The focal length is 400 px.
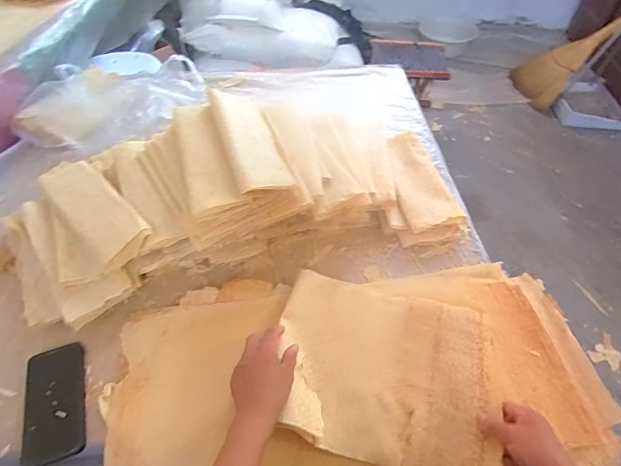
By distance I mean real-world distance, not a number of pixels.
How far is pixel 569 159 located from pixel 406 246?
1.318 m

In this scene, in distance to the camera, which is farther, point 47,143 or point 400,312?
point 47,143

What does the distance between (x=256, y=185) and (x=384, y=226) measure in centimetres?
27.3

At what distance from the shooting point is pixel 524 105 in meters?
1.953

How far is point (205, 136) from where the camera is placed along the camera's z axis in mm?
732

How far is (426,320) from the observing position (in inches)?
25.48

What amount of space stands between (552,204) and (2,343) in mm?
1718

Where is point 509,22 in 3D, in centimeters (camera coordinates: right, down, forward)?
(119.9, -127.0, 238.3)

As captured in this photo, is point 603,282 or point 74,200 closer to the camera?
point 74,200

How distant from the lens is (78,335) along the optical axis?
63.4 centimetres

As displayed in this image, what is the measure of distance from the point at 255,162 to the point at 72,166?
0.363 m

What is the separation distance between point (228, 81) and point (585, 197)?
4.606ft

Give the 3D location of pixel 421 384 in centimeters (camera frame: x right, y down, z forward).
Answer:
(16.4, 22.3, 58.2)

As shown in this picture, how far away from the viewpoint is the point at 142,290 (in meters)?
0.707

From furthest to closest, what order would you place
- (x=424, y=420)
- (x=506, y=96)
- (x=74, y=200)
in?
(x=506, y=96)
(x=74, y=200)
(x=424, y=420)

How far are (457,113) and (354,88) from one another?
0.987 m

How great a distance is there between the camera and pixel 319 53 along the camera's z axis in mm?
1811

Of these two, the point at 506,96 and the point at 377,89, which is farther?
the point at 506,96

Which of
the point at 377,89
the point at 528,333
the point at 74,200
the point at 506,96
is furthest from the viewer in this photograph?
the point at 506,96

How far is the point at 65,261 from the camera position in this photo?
2.158ft

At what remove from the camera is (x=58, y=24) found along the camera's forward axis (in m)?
1.102

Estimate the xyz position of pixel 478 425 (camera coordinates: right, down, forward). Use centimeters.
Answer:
(22.4, 25.7, 52.9)

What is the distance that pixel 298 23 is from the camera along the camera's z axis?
1833 mm
